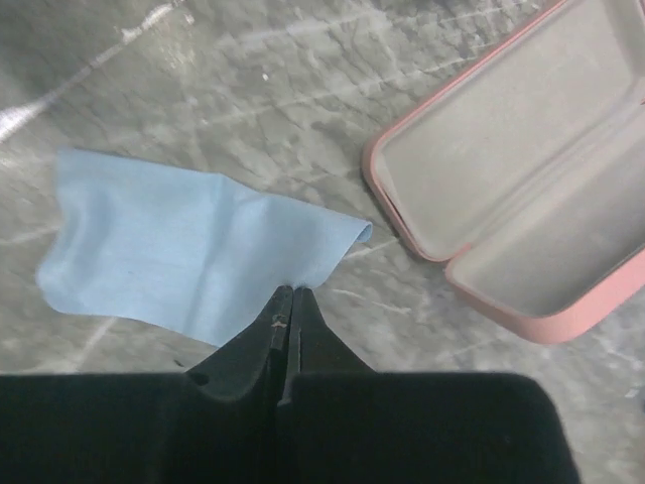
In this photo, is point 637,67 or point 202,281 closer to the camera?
point 202,281

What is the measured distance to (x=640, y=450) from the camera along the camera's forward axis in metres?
0.30

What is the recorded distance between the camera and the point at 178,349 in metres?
0.20

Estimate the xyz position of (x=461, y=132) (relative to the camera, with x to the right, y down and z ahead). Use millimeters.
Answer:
(68, -53, 215)

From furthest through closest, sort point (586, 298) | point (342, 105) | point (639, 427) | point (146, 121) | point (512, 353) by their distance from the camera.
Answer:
point (639, 427), point (512, 353), point (342, 105), point (146, 121), point (586, 298)

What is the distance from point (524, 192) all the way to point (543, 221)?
0.03 meters

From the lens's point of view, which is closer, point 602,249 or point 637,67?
point 602,249

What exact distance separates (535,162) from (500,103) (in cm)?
3.8

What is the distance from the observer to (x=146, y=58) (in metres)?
0.17

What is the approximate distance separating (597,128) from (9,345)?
0.993 ft

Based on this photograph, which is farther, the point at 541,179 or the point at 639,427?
the point at 639,427

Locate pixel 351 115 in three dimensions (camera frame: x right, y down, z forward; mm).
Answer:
(13, -58, 199)

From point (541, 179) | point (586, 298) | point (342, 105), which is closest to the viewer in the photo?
point (586, 298)

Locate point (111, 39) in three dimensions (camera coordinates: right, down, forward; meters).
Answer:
(-0.082, -0.078, 0.166)

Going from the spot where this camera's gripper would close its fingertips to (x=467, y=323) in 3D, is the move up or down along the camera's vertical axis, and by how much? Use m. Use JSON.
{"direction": "down", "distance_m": 0.026}

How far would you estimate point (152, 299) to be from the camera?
0.19 m

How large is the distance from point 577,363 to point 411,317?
4.85 inches

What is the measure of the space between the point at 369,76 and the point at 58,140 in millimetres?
133

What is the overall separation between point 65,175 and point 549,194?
0.732 feet

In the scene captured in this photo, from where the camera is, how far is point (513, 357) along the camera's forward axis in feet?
0.84

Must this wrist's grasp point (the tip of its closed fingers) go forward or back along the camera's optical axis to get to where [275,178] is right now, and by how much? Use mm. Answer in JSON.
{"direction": "forward", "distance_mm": 46}

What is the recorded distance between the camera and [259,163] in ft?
0.63

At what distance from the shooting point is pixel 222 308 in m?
0.19

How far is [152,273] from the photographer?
0.604 feet

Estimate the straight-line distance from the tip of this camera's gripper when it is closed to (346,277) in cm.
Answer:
6.9

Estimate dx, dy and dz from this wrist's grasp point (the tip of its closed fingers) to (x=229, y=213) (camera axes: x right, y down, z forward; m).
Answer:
(-0.029, -0.030, 0.034)

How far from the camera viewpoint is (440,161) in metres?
0.21
